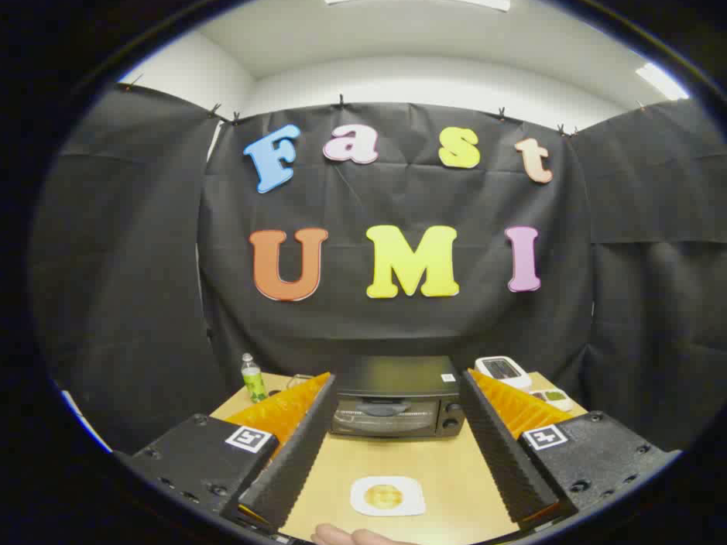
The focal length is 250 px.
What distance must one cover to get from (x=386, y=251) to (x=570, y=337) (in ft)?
3.191

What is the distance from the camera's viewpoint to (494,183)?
3.127ft

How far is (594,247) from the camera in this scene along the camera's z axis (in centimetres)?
84.8

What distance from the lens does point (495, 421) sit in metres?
0.076

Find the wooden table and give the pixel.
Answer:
[454, 476]

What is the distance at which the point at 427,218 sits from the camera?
0.971 meters

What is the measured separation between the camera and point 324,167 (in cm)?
98.0

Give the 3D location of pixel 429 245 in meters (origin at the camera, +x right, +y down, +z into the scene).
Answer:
(0.253, -0.121, 0.957)

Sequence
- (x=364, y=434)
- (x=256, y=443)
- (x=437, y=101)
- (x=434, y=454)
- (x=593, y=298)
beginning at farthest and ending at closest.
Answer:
(x=437, y=101) → (x=593, y=298) → (x=364, y=434) → (x=434, y=454) → (x=256, y=443)

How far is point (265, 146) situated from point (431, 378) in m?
1.232

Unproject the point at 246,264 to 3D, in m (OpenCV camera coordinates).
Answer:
(-0.474, -0.042, 0.950)

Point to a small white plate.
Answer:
(411, 507)

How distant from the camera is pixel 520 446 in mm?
54

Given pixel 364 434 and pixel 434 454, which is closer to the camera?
pixel 434 454

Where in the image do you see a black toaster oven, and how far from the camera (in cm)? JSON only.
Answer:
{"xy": [396, 397], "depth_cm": 46.8}

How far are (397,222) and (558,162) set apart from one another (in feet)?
3.204

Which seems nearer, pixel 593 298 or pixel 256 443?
pixel 256 443

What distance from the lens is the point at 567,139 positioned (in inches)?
35.86

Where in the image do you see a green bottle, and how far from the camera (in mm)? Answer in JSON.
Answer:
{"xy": [252, 379], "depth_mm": 634}

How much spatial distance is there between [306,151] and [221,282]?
0.729 meters

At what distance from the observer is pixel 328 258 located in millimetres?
952
